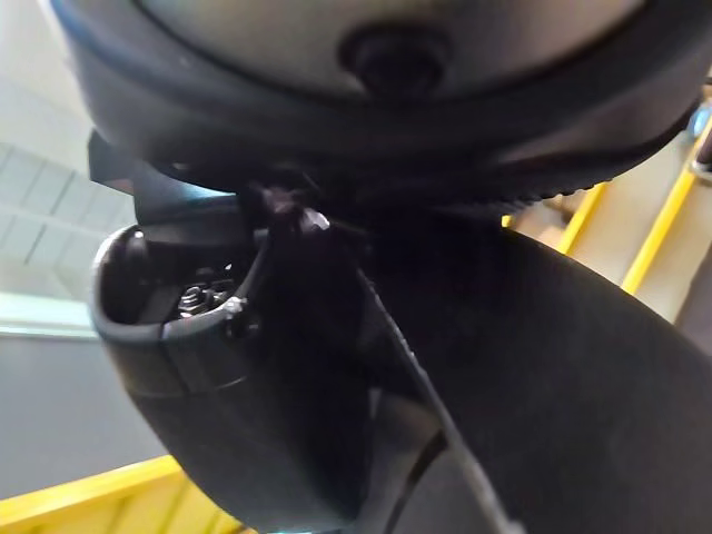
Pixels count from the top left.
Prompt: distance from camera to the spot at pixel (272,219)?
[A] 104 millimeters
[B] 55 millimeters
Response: [B] 55 millimeters

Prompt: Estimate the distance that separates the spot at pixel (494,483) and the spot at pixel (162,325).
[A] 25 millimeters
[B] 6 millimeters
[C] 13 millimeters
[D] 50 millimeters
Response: [D] 50 millimeters

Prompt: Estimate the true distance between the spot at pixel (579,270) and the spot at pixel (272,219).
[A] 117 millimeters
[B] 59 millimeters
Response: [B] 59 millimeters

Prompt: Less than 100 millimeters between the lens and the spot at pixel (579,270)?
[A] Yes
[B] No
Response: [A] Yes

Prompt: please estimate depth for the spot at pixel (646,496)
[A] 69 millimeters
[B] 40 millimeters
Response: [B] 40 millimeters

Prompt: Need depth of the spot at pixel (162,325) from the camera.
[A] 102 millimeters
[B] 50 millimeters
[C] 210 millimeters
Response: [B] 50 millimeters

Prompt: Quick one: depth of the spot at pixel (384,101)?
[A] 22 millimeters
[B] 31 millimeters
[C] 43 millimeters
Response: [C] 43 millimeters

